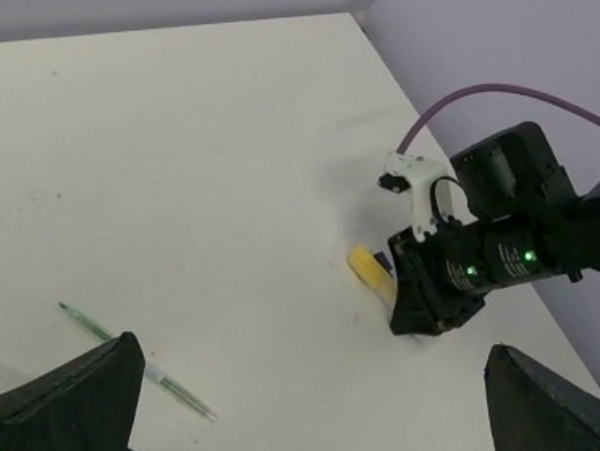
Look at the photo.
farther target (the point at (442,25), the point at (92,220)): The point at (442,25).
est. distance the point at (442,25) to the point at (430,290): 44 centimetres.
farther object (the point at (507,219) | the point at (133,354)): The point at (507,219).
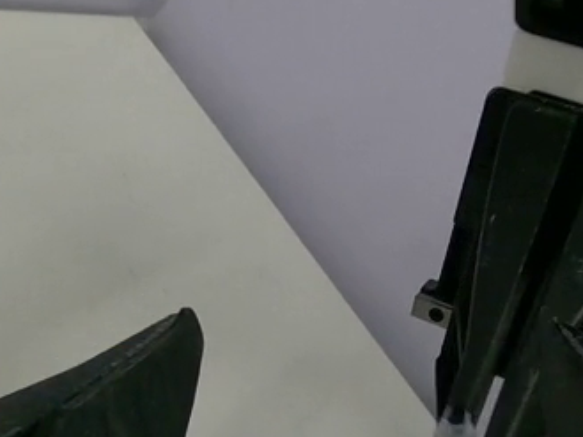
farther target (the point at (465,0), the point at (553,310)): The point at (465,0).
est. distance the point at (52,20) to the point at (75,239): 29 centimetres.
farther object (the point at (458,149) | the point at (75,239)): The point at (458,149).
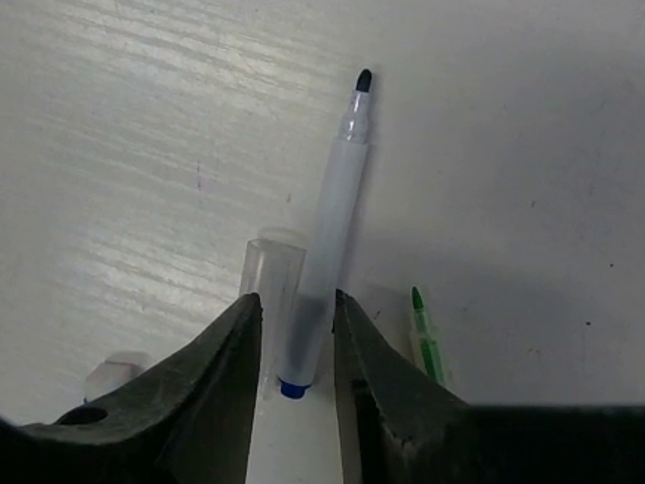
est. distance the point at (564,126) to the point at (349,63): 5 centimetres.
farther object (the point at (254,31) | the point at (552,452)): The point at (254,31).
